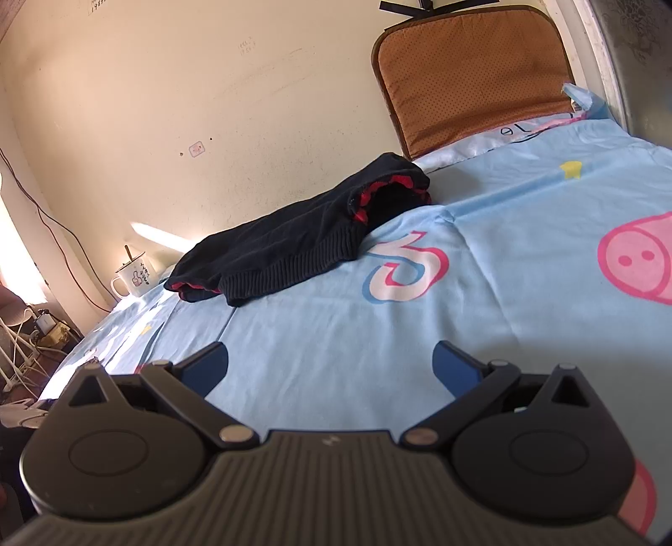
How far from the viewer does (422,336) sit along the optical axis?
0.591 feet

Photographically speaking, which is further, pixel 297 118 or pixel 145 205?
pixel 145 205

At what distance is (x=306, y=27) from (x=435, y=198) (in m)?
0.37

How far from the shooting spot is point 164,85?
48.5 cm

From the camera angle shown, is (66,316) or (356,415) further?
(66,316)

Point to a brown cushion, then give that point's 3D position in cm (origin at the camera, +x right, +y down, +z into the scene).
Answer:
(475, 72), at (24.2, -32.6, 39.9)

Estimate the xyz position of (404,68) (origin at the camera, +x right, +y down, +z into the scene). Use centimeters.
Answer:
(12.4, -32.4, 42.0)

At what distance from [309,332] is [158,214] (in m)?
0.57

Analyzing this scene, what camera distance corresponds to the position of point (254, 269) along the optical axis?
0.35 m

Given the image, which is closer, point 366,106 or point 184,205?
point 366,106

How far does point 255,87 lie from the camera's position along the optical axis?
1.582ft

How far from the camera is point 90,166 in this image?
58.9cm

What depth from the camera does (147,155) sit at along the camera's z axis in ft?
1.86

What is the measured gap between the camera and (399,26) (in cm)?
39.0

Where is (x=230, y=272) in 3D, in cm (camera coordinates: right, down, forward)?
(-11.4, 0.1, 36.4)

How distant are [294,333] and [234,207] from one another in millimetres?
435

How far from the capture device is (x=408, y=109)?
1.497 feet

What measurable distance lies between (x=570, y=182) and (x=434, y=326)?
0.21 metres
